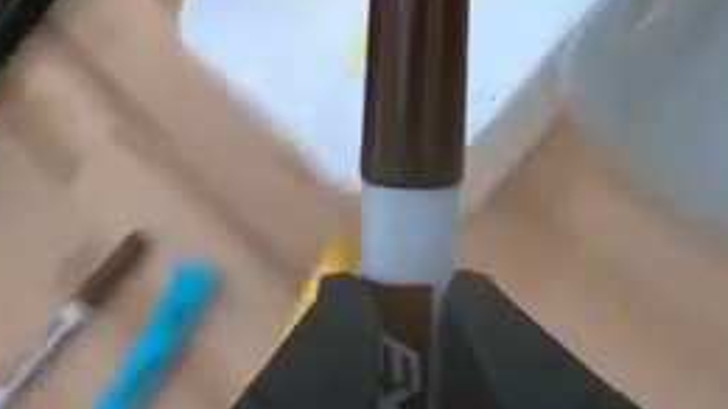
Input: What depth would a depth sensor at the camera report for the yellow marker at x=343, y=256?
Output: Approx. 40.2 cm.
